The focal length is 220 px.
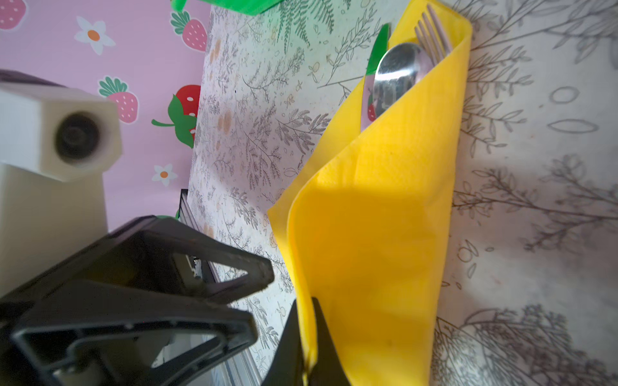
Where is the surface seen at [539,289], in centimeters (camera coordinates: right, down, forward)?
(8.7, 3.6, 8.1)

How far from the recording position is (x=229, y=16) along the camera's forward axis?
38.9cm

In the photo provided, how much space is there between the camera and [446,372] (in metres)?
0.102

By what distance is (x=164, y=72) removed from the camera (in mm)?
543

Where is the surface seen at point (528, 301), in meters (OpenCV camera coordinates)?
(0.085, 0.041, 0.083)

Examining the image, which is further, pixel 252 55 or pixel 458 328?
pixel 252 55

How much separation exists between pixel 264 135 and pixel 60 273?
20.0 cm

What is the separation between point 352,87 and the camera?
15.7 cm

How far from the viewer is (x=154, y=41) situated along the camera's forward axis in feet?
1.687

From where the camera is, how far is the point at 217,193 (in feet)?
1.279

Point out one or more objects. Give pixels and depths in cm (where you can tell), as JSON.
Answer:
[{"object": "napkin", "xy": [374, 234]}, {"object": "spoon", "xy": [394, 73], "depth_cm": 11.3}]

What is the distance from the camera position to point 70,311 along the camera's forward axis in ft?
0.260

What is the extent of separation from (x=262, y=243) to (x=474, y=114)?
21.7 centimetres

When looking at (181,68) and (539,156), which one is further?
(181,68)

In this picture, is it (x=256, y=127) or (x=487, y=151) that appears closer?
(x=487, y=151)

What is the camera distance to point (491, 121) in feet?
0.309

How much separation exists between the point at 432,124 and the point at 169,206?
728mm

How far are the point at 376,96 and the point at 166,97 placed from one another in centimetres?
61.9
